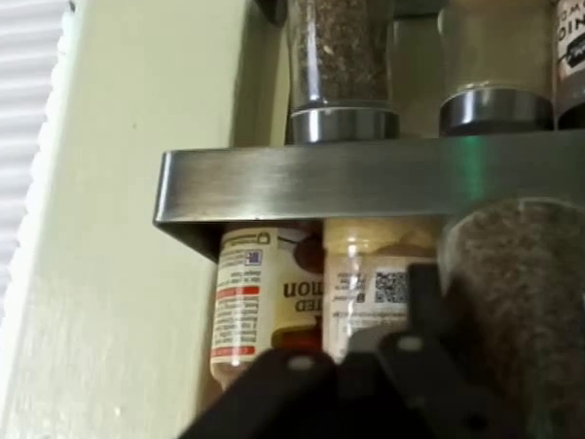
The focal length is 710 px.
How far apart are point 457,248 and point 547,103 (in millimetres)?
123

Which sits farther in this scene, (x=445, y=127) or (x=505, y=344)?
(x=445, y=127)

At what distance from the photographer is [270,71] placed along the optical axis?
0.333m

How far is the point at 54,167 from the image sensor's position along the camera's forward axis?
34.4 centimetres

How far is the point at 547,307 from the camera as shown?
0.473ft

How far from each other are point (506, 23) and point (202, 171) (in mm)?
127

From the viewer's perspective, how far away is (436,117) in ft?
1.010

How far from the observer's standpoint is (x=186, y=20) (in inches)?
13.54

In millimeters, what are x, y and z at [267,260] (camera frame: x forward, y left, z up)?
(252, 8, -14)

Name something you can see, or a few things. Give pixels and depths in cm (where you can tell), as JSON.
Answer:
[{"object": "shelf", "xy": [452, 178], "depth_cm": 20.6}, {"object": "clear glass bottle", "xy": [526, 290]}]

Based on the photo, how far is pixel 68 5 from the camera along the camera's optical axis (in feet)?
1.670

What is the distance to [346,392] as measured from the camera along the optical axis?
0.386ft

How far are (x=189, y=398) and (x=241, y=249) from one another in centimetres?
6.5

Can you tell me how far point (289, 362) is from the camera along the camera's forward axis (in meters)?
0.117

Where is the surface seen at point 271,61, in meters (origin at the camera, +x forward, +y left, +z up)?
(0.334, 0.009, 0.072)

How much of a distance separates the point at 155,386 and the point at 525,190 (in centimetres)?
16.6

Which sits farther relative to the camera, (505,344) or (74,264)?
(74,264)

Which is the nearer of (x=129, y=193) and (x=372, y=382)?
(x=372, y=382)
